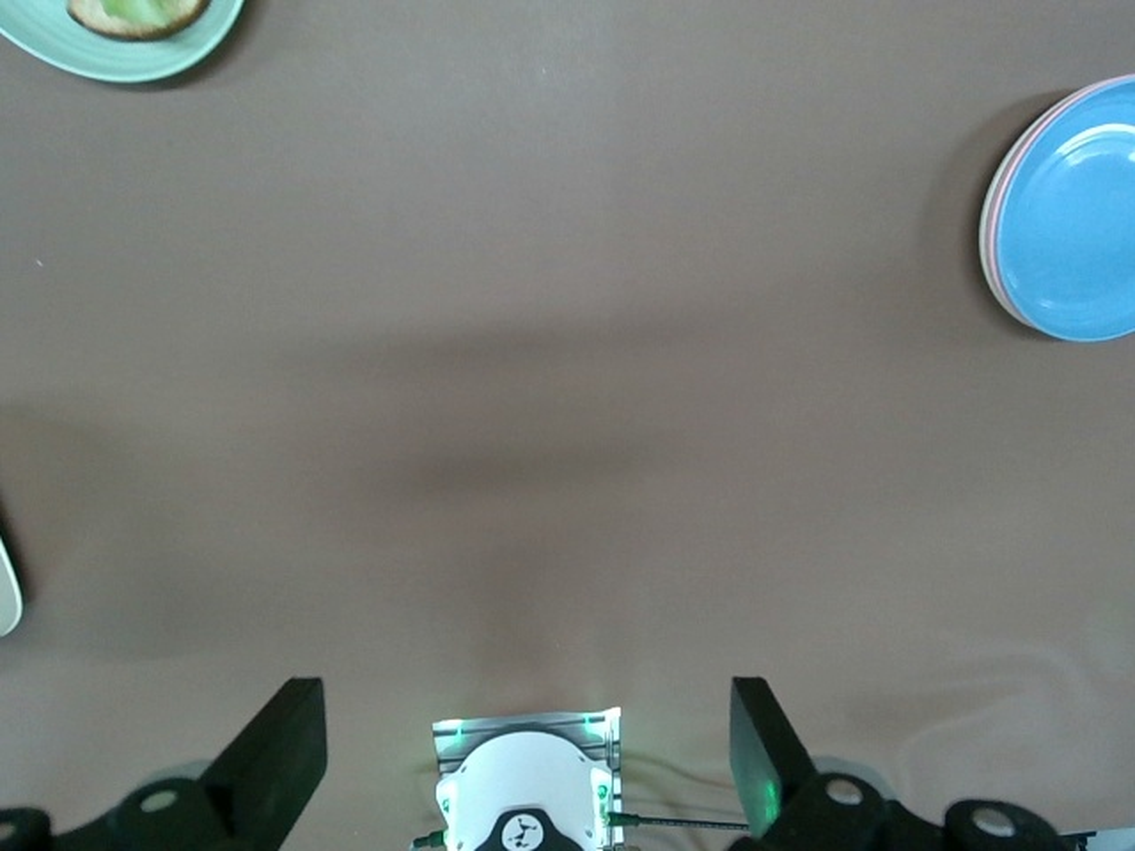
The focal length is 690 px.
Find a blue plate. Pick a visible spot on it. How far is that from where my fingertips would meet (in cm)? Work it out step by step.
Where the fingertips would meet: pixel (529, 693), depth ≈ 16.4 cm
Blue plate: pixel (1086, 211), depth ≈ 56.0 cm
Ahead = object depth - fingertip depth = 56.0 - 16.4 = 39.6 cm
Right of the fingertips ≈ 43.2 cm
Down from the fingertips ≈ -24.5 cm
Straight-line distance = sqrt(ahead^2 + right^2 + down^2) = sqrt(39.6^2 + 43.2^2 + (-24.5)^2) = 63.5 cm
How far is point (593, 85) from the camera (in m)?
0.504
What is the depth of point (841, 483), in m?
0.642
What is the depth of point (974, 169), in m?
0.549
